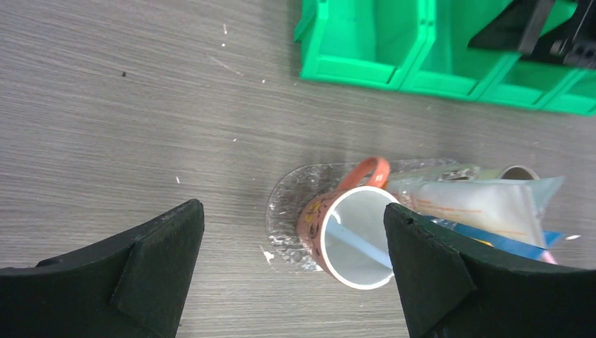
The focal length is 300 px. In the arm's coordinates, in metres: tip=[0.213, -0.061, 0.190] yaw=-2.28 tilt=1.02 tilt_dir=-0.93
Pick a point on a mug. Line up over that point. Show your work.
Mug: pixel (334, 244)
Where the gripper would land: (237, 206)
Error right in the image: about 0.086 m
Error up in the image: about -0.037 m
Image right, in the arm's axes = (cos(yaw), sin(yaw)) = (cos(-2.28), sin(-2.28)) = (-0.651, -0.759)
Image up, in the arm's axes = (-sin(yaw), cos(yaw)) = (0.759, -0.651)
Move = error right * image right + error up * image up = 0.086 * (-0.651, -0.759) + (-0.037) * (0.759, -0.651) = (-0.084, -0.041) m
Target = tip + move = (0.213, -0.061) + (-0.084, -0.041) = (0.129, -0.102) m
Distance to move = sqrt((-0.084)^2 + (-0.041)^2) = 0.093 m
Lined up before the move (within 0.02 m)? 0.093 >= 0.02, so no
